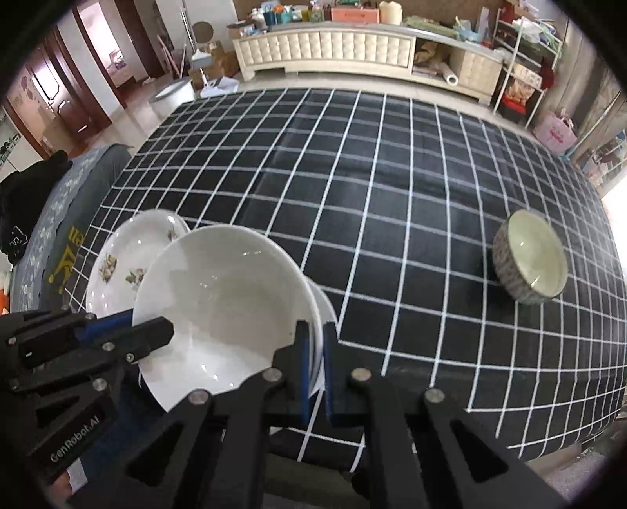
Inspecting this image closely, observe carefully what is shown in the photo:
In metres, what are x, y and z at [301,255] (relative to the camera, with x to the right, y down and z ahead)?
(-0.014, -0.011, 0.251)

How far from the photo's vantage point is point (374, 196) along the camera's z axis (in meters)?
0.272

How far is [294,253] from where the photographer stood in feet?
0.828

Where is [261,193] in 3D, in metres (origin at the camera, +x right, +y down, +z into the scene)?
(-0.067, -0.092, 0.289)

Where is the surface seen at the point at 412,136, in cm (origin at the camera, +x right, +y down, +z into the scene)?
(15.4, -20.4, 31.3)

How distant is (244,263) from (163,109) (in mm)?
1774

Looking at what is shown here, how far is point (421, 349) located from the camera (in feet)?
0.662

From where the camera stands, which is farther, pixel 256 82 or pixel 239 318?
pixel 256 82

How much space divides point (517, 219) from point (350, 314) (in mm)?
212

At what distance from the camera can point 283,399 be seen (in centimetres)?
6.8

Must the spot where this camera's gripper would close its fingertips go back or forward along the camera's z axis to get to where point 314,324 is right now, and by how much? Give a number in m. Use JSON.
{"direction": "back", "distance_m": 0.029}

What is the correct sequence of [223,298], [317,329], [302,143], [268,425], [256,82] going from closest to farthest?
[268,425] < [317,329] < [223,298] < [302,143] < [256,82]

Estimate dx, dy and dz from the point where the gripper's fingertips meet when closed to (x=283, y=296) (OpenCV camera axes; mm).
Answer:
(-19, -18, 10)

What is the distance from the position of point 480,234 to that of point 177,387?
33.1 cm

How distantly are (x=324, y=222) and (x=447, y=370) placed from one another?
20.4 cm

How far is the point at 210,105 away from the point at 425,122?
455 mm

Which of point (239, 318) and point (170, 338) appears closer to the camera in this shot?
point (170, 338)

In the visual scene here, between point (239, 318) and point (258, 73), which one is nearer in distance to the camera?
point (239, 318)

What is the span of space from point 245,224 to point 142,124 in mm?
2059

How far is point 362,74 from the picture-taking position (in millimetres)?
1199

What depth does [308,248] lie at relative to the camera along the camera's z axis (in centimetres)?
25.3

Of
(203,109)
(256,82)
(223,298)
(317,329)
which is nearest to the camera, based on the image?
(317,329)

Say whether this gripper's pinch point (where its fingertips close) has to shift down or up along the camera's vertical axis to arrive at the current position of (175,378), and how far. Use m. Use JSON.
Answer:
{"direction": "down", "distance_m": 0.032}

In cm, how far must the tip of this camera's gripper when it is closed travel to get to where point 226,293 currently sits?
6.5

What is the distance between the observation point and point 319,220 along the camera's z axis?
0.265m

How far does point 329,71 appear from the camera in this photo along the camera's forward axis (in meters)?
1.188

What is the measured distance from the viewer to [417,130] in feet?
1.046
